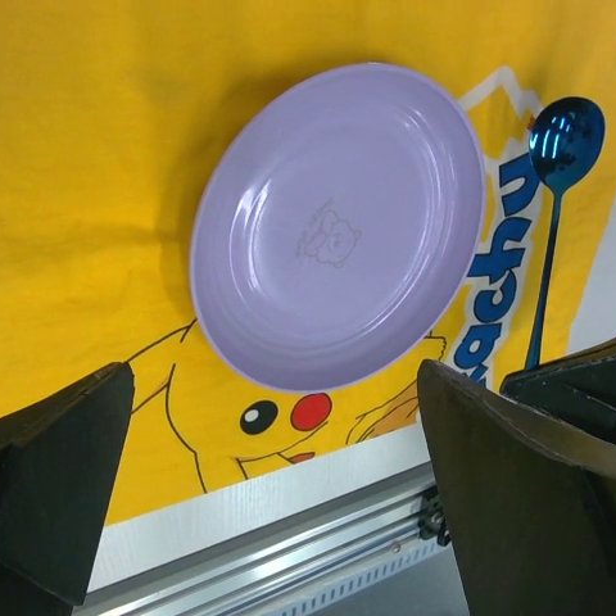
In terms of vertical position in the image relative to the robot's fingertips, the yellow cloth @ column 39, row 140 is further up.
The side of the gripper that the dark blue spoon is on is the right.
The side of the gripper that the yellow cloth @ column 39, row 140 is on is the left.
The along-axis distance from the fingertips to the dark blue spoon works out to 23cm.
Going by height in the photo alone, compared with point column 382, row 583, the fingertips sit higher.
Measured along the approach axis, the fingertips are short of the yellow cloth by 12cm.
